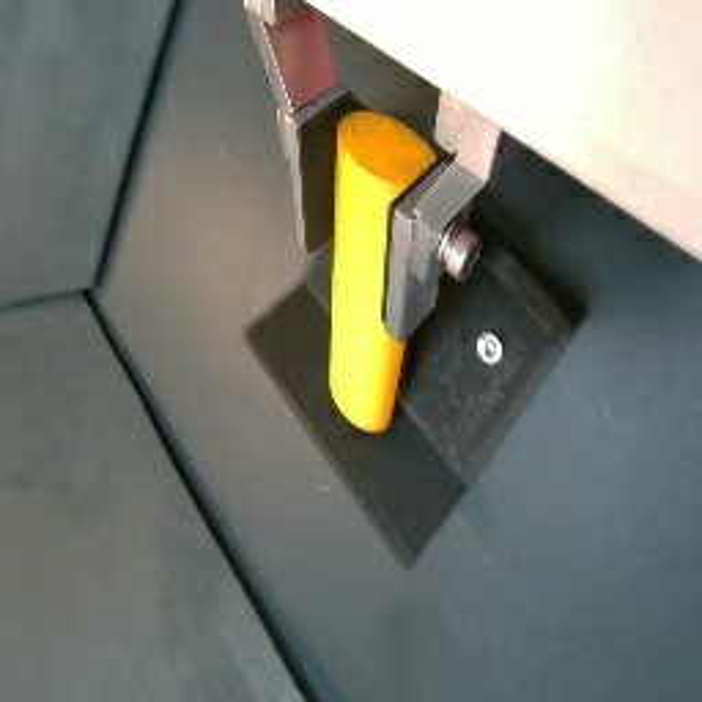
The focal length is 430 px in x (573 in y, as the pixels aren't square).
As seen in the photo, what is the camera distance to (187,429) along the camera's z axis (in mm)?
311

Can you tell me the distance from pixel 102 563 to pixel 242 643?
0.104m

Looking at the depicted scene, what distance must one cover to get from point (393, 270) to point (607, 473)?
0.396ft

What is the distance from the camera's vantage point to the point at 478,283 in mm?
188

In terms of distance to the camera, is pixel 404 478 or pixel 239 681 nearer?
pixel 404 478

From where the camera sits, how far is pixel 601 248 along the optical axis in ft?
0.555

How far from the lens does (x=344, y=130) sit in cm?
13.3

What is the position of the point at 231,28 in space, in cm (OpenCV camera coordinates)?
(-6.9, -15.0, 26.2)

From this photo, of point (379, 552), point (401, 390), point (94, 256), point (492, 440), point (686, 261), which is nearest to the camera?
point (686, 261)

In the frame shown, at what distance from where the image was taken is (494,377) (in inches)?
7.40

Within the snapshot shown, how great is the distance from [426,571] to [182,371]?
0.197 meters

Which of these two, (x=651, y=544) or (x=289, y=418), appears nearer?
(x=651, y=544)

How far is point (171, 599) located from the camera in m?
0.276

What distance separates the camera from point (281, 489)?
0.877 ft

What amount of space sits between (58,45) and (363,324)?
0.903ft

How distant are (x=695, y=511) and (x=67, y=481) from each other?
362 mm

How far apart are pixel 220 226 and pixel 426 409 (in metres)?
0.163

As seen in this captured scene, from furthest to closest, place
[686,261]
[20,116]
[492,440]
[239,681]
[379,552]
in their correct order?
[20,116] > [239,681] > [379,552] > [492,440] > [686,261]

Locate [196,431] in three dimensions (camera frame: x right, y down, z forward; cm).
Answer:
(-10.5, 4.4, 30.6)

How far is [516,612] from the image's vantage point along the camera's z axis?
19.6 centimetres

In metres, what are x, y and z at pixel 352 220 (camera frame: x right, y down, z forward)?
(0.003, -0.031, 0.137)

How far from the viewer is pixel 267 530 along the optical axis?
276 mm

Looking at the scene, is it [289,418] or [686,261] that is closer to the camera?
[686,261]
